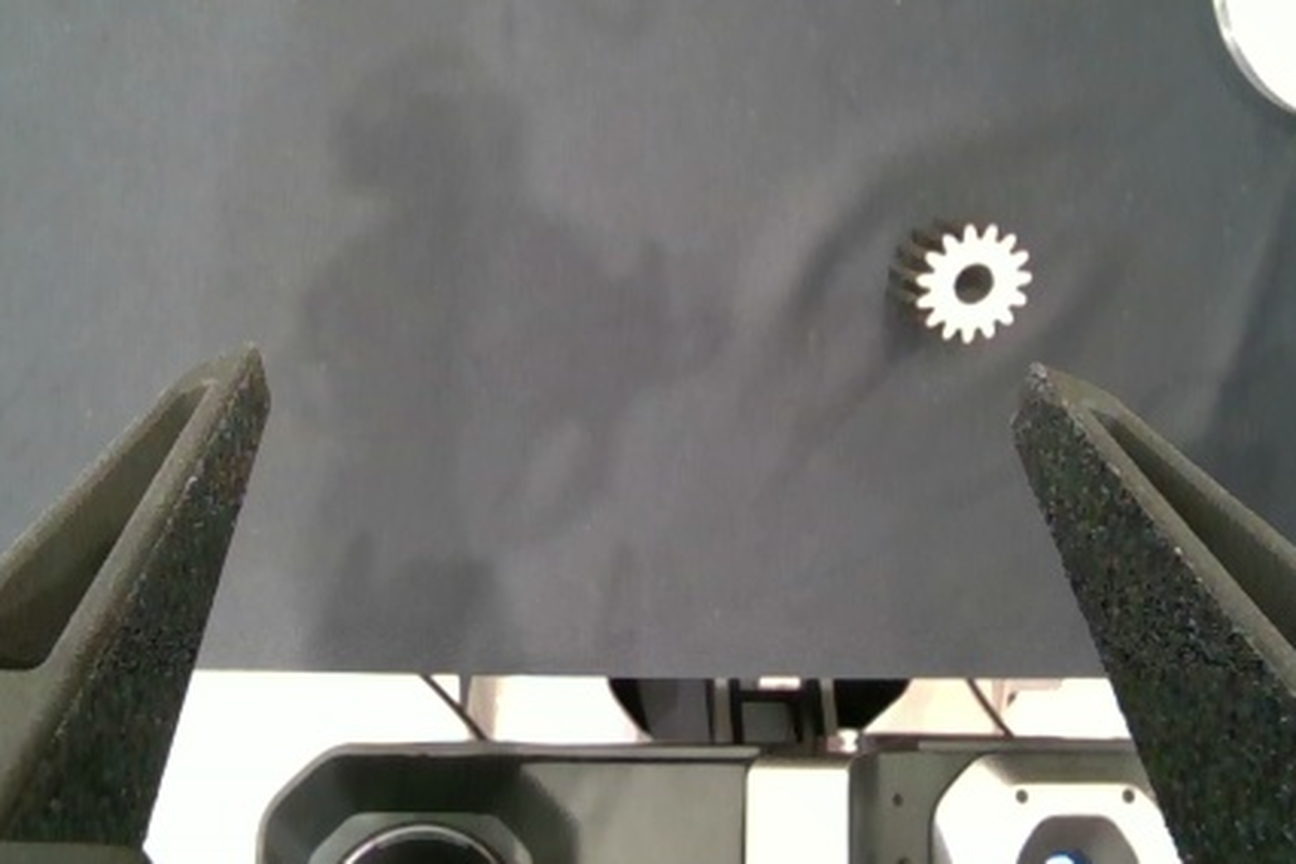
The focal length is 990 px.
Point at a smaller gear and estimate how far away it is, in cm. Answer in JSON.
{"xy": [962, 272], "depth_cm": 35.7}
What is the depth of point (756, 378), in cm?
37.7
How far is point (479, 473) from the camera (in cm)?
38.0
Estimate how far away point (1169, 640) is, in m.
0.093
